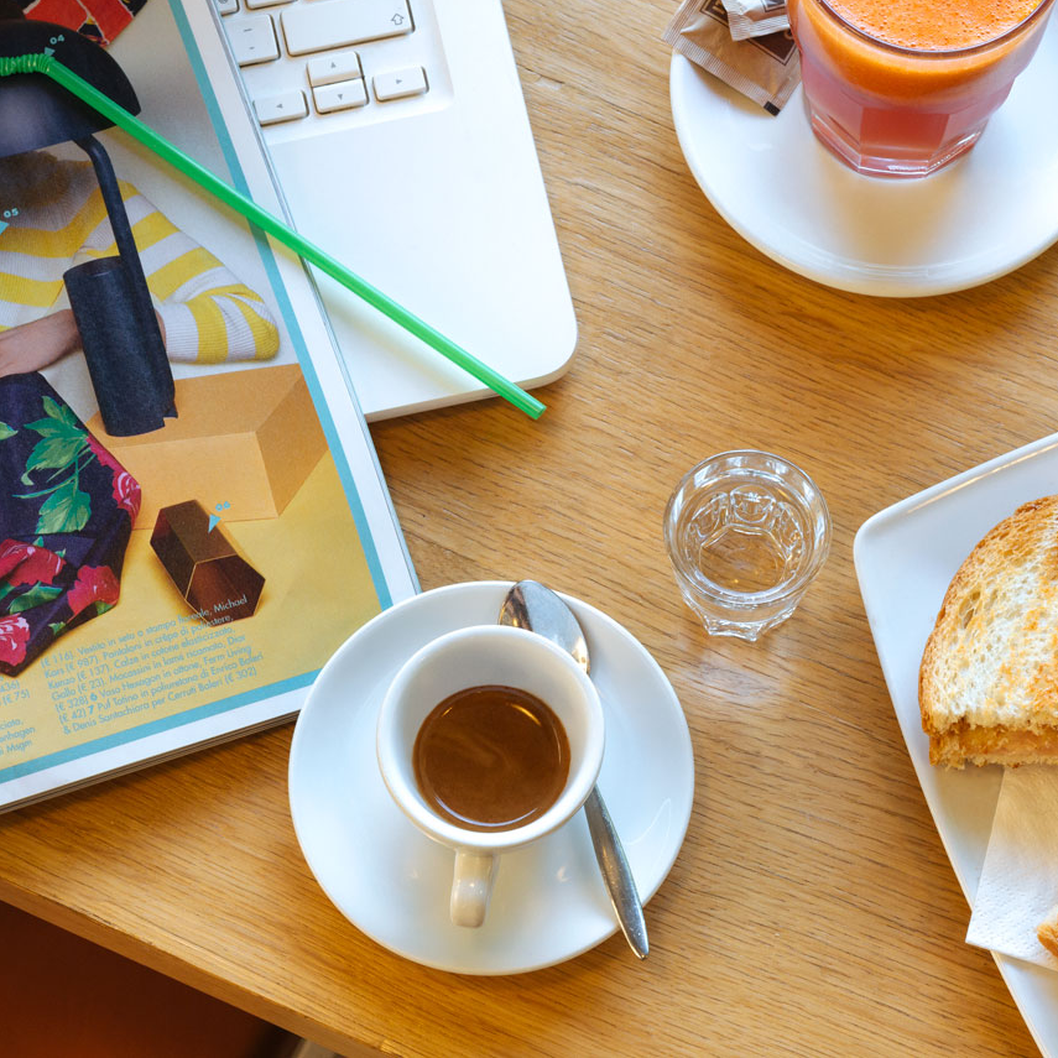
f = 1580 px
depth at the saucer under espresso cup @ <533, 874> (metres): 0.44
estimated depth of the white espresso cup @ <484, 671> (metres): 0.44
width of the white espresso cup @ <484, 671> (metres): 0.06
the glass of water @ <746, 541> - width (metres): 0.05
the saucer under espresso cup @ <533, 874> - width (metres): 0.11
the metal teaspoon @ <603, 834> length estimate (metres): 0.11
